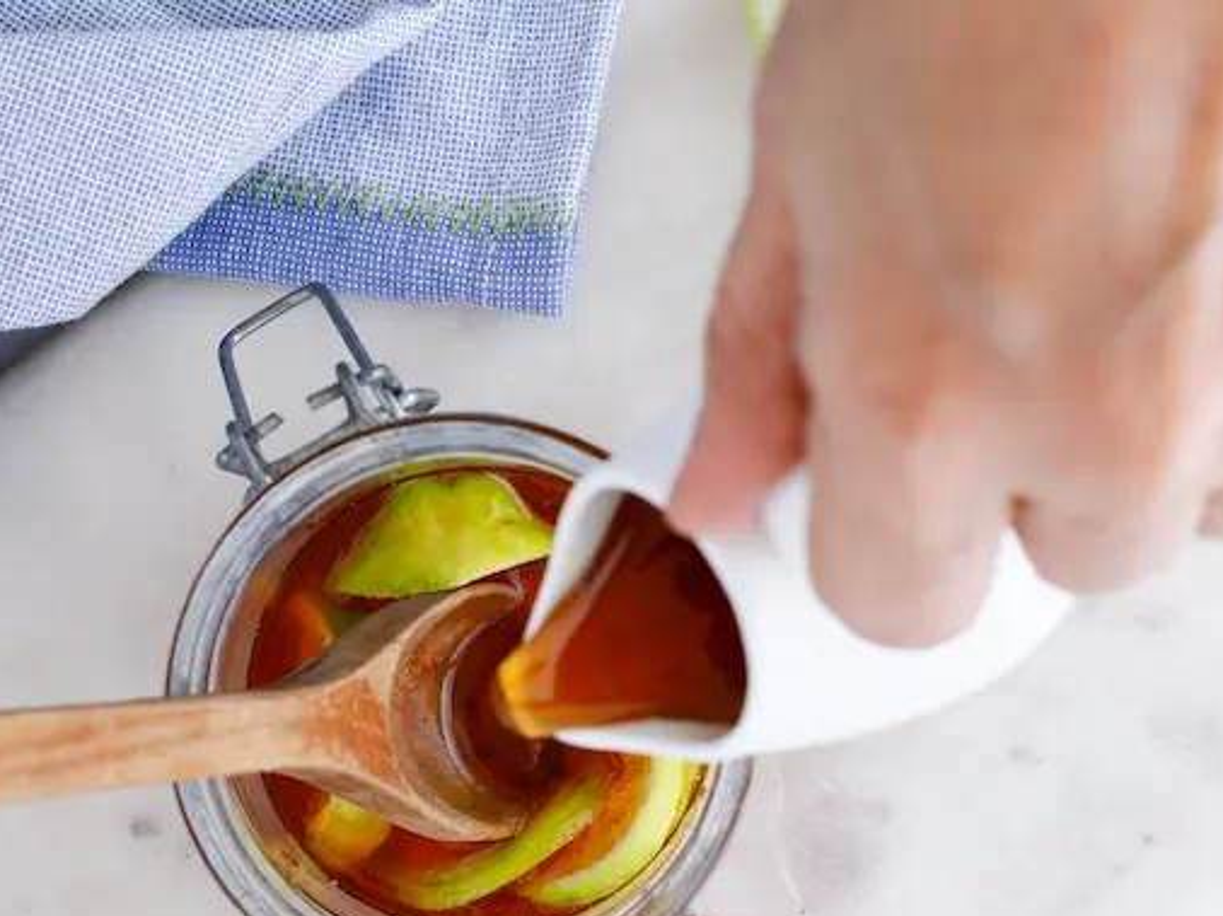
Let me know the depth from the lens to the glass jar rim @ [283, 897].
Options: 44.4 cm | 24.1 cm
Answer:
44.4 cm
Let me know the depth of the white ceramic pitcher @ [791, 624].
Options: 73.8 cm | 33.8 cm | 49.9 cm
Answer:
33.8 cm
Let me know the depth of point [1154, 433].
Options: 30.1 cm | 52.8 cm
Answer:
30.1 cm
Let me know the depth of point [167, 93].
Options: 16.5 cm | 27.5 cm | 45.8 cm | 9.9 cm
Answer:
45.8 cm
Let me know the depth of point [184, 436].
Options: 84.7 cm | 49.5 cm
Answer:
49.5 cm
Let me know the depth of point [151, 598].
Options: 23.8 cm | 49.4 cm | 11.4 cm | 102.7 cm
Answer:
49.4 cm
